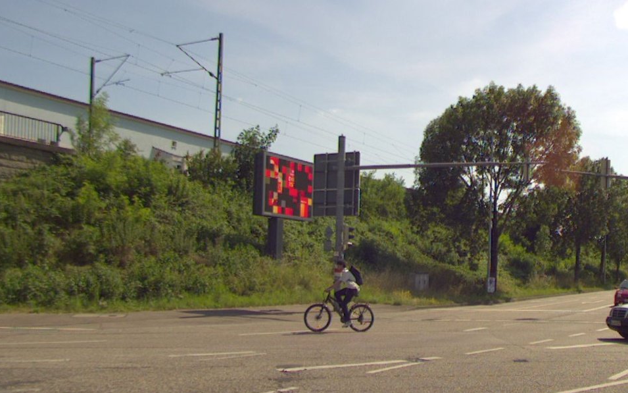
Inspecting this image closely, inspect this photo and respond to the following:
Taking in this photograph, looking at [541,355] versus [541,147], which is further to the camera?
[541,147]

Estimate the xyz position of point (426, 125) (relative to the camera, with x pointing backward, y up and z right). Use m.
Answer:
(-41.88, 4.41, 7.29)

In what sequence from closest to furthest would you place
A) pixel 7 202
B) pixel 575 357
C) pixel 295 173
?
pixel 575 357
pixel 7 202
pixel 295 173

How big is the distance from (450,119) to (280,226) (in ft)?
44.4

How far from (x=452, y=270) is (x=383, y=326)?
25171 millimetres

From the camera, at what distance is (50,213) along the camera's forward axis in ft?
84.2

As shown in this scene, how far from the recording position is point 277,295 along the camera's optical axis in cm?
2664

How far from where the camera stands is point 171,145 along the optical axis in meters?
71.7

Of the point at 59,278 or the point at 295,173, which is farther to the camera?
the point at 295,173

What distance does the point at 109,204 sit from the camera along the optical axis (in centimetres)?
2801

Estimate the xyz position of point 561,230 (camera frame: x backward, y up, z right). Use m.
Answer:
(-60.51, -3.03, 23.89)

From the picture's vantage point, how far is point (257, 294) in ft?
85.0

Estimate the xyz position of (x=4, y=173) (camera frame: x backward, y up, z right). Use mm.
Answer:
(-28822, 815, -12380)

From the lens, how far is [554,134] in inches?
1547

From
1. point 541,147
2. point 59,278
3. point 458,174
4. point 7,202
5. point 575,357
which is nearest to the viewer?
point 575,357

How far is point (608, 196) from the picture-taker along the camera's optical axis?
184 ft

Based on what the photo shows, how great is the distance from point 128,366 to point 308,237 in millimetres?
26223

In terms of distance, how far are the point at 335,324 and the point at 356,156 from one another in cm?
811

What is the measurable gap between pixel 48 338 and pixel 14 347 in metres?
2.30

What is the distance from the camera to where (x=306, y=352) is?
11.5m

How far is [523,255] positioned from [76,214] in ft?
166

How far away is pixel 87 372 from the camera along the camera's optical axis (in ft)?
29.6

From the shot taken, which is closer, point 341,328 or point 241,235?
point 341,328
